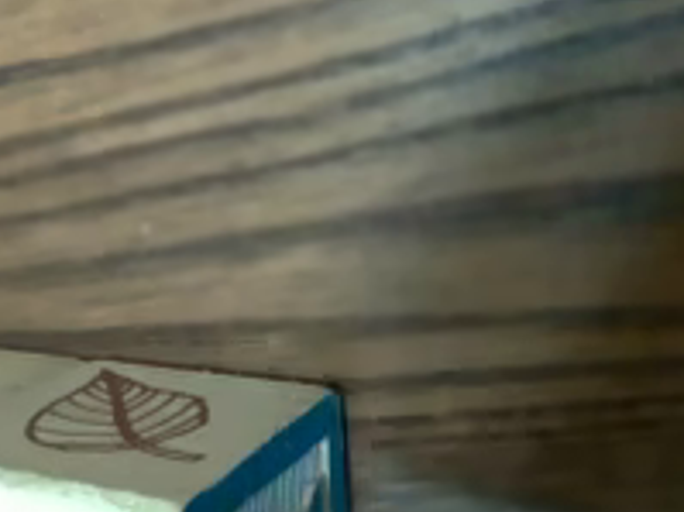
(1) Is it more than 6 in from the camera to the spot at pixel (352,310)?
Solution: No.
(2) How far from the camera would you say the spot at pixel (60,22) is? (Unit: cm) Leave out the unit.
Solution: 11.5
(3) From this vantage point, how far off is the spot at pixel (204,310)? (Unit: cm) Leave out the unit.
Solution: 11.6
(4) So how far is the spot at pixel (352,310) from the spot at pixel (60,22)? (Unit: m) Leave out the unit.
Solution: 0.043
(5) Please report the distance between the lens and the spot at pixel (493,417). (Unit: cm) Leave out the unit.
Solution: 10.6
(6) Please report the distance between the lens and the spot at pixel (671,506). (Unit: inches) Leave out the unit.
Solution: 4.0
